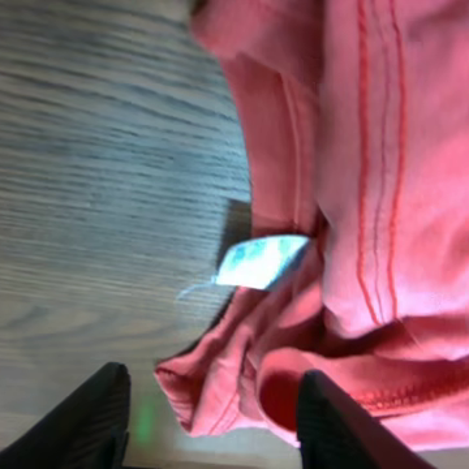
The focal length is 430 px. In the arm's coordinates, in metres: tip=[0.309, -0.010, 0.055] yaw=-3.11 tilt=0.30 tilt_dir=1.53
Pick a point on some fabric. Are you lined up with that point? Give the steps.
Fabric: pixel (437, 110)
Going straight down, the gripper lands at: (218, 204)
Gap right in the picture ≈ 0.054 m
Gap up in the picture ≈ 0.041 m
Picture right, in the arm's axes = (cos(yaw), sin(yaw)) = (cos(-3.11), sin(-3.11)) = (-1.000, -0.032)
Picture up, in the arm's axes = (-sin(yaw), cos(yaw)) = (0.032, -1.000)
Move = gap right · picture right + gap up · picture up = 0.054 · (-1.000, -0.032) + 0.041 · (0.032, -1.000) = (-0.053, -0.043) m
New position = tip + move = (0.309, -0.010) + (-0.053, -0.043) = (0.256, -0.053) m
Length of the move = √((-0.053)² + (-0.043)²) = 0.068 m
Lined up (within 0.02 m)? 0.068 ≥ 0.02, so no
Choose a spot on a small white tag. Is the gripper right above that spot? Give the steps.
Small white tag: pixel (259, 258)
Going straight down, the gripper lands at: (218, 204)
Gap right in the picture ≈ 0.015 m
Gap up in the picture ≈ -0.022 m
Picture right, in the arm's axes = (cos(yaw), sin(yaw)) = (cos(-3.11), sin(-3.11)) = (-1.000, -0.032)
Picture up, in the arm's axes = (-sin(yaw), cos(yaw)) = (0.032, -1.000)
Move = gap right · picture right + gap up · picture up = 0.015 · (-1.000, -0.032) + (-0.022) · (0.032, -1.000) = (-0.016, 0.022) m
New position = tip + move = (0.309, -0.010) + (-0.016, 0.022) = (0.293, 0.012) m
Length of the move = √((-0.016)² + 0.022²) = 0.027 m
Lined up (within 0.02 m)? 0.027 ≥ 0.02, so no
